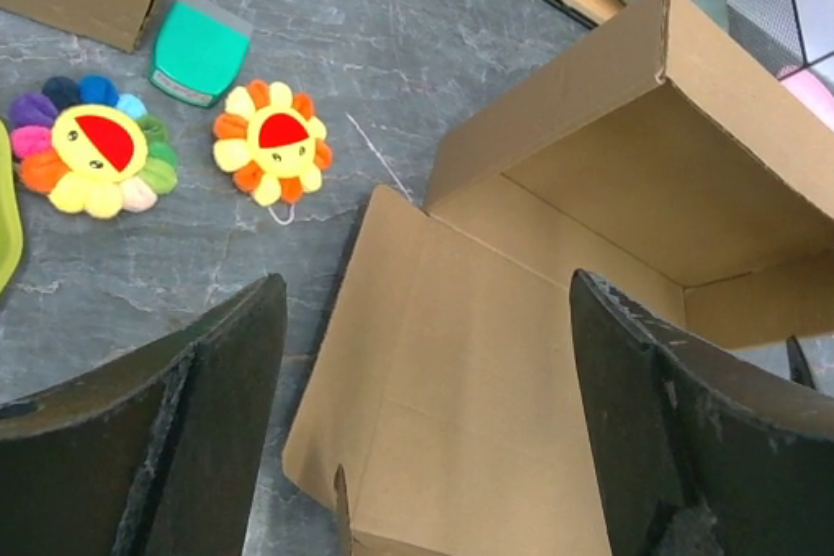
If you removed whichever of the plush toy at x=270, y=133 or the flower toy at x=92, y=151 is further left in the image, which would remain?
the plush toy
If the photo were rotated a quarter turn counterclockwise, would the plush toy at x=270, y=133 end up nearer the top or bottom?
bottom
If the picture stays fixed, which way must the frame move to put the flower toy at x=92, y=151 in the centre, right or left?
left
